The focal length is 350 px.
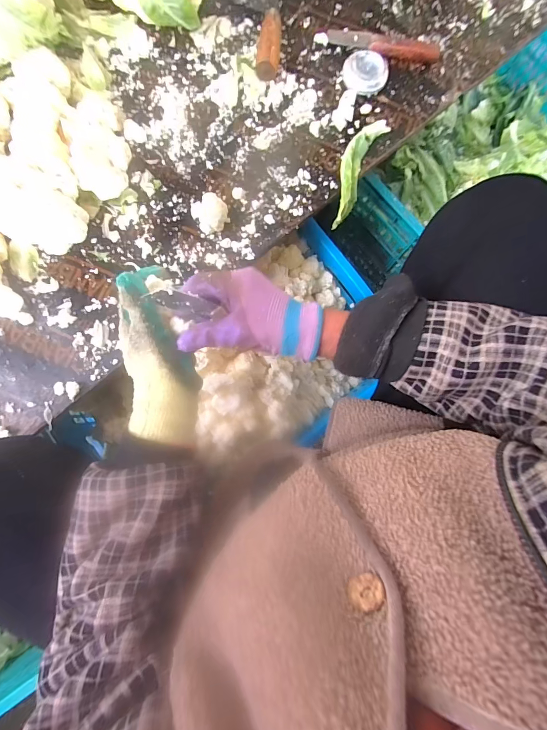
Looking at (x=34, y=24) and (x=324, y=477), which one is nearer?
(x=324, y=477)

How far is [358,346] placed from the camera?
30.9 cm

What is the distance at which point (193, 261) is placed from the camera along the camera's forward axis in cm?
47.2

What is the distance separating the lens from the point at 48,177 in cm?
41.7

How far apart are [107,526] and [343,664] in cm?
22.6

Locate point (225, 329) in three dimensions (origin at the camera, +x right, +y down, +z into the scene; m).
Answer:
(-0.045, -0.033, 0.323)

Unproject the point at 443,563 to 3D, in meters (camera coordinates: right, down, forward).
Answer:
(0.083, 0.097, 0.170)

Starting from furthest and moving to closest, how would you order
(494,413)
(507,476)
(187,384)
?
1. (187,384)
2. (494,413)
3. (507,476)

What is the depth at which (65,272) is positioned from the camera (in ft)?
1.52

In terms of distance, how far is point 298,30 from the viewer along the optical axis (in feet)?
1.74

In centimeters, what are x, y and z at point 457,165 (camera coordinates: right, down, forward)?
(39.1, -42.4, 74.3)

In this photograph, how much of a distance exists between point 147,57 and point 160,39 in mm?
35

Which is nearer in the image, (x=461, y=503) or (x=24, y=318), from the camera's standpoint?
(x=461, y=503)

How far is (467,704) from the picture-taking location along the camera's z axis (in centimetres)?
13.6

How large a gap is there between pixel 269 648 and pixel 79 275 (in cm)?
46.9

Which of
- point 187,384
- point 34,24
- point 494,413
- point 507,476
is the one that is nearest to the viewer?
point 507,476

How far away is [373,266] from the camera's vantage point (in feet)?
2.67

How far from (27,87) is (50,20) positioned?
0.09m

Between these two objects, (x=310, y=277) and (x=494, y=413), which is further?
(x=310, y=277)

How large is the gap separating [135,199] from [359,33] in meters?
0.42

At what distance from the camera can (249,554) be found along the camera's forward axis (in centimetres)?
20.7

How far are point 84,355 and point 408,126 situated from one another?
0.56 m

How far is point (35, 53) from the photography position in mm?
445
